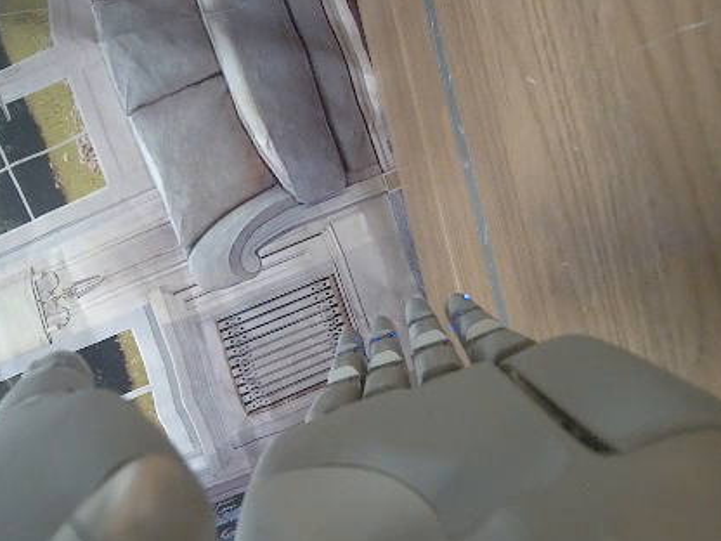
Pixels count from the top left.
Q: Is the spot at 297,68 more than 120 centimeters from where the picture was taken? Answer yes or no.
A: No
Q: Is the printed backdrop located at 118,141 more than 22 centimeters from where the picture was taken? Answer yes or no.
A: Yes
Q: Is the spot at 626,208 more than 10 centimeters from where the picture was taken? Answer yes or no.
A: Yes
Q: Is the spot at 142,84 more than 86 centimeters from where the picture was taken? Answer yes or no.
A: No
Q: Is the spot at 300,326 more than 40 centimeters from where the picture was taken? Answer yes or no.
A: Yes
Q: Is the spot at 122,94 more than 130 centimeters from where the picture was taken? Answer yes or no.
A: No
